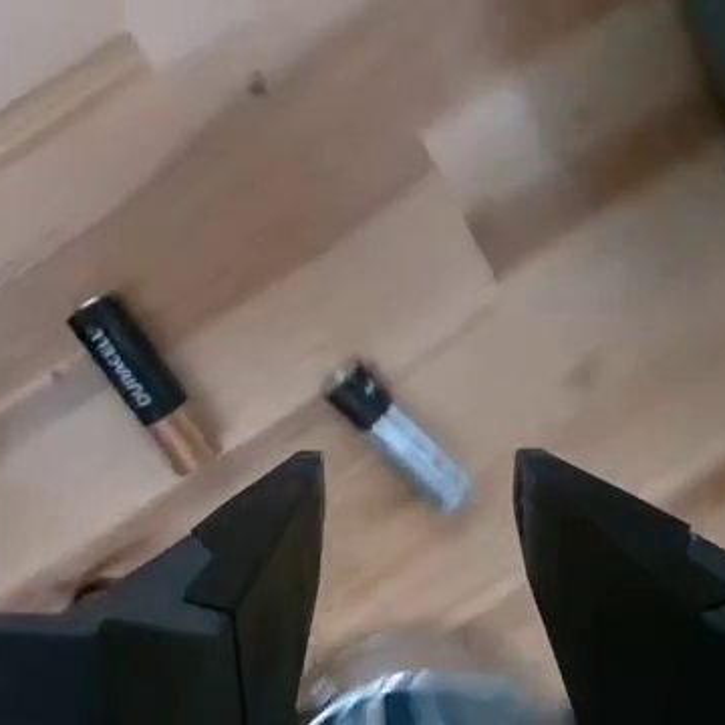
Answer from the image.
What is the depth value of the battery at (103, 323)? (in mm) 163 mm.
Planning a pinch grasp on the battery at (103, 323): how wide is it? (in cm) 1.4 cm.
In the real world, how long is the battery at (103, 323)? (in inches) 2.2 in.
